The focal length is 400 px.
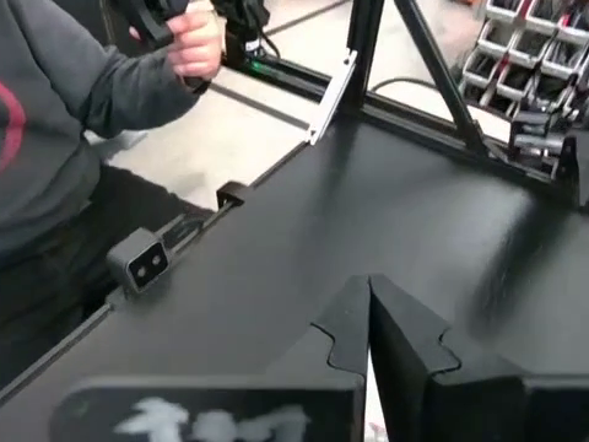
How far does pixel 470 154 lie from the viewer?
21.88 inches

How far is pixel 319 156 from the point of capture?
0.56 metres

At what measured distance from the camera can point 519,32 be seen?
1.56m

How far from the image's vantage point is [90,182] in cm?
74.9

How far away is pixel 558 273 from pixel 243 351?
0.36 m

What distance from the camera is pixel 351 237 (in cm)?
45.7

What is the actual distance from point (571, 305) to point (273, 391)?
47.9 cm

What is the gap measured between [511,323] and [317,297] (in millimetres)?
201

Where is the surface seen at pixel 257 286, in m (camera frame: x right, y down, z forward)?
(-0.037, 0.067, 0.410)

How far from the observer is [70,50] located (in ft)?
2.10

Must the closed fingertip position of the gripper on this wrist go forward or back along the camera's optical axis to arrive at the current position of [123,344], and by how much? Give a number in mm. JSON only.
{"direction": "forward", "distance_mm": 255}

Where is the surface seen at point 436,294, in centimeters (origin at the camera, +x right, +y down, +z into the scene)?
(15.1, 7.8, 40.8)

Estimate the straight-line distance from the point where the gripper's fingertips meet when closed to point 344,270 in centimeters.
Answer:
32.1

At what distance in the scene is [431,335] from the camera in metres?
0.07

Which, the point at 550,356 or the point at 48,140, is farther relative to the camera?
the point at 48,140

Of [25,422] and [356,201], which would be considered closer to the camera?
[25,422]

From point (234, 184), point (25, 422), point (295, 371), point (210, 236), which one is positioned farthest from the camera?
point (234, 184)

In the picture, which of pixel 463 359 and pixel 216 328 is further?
pixel 216 328

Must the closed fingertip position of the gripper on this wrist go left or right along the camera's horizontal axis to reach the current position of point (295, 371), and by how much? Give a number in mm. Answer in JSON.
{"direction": "left", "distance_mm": 20}

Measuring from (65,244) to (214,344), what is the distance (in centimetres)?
46.7

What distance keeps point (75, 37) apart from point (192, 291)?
500 millimetres

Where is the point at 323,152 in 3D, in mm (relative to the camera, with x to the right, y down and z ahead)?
(42, -97, 562)

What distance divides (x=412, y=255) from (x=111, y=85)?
1.882ft

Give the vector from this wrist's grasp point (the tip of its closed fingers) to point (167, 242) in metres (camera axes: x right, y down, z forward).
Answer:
(-0.145, 0.003, 0.296)

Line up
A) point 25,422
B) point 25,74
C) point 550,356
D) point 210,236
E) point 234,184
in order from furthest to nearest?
point 25,74 > point 234,184 > point 210,236 > point 550,356 > point 25,422

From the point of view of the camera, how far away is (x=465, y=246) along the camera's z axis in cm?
45.3

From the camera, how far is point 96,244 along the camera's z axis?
0.72 m
